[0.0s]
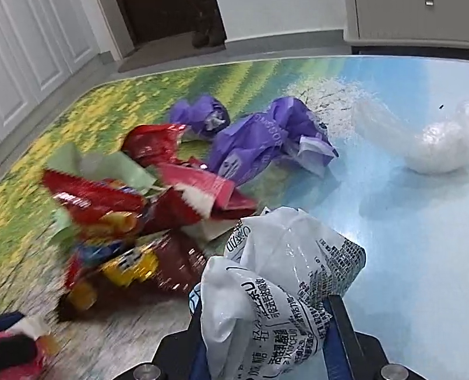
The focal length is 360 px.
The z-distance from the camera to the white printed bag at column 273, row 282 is 10.8 centimetres.
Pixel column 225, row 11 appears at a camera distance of 160.2 centimetres.
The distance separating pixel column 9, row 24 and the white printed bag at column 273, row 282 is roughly 224.4 centimetres.
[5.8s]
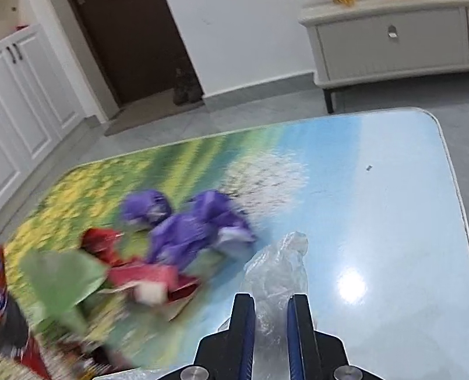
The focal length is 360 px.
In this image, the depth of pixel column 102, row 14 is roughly 220.6 centimetres.
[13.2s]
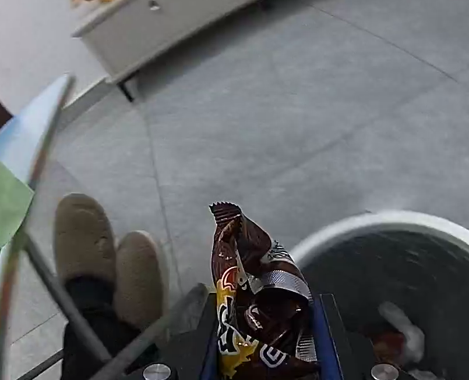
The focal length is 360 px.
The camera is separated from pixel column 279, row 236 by 68.0 centimetres.
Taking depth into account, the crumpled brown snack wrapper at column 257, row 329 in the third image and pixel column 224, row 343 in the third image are 1.1 centimetres apart.
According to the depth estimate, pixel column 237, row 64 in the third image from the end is 43.2 centimetres from the camera.
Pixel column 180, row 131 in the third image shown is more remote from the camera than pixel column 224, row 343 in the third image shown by 101.9 centimetres.
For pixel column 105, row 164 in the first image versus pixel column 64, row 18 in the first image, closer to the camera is pixel column 105, row 164 in the first image.
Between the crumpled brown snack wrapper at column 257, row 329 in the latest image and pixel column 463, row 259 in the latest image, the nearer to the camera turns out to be the crumpled brown snack wrapper at column 257, row 329 in the latest image.
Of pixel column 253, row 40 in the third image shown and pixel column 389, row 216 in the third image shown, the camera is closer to pixel column 389, row 216 in the third image shown.
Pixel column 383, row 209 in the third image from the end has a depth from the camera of 20.8 centimetres.
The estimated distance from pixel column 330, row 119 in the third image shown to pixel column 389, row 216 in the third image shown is 56.0 centimetres.
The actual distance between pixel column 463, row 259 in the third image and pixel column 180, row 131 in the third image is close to 94.9 centimetres.
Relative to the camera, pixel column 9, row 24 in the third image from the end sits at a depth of 161.8 centimetres.
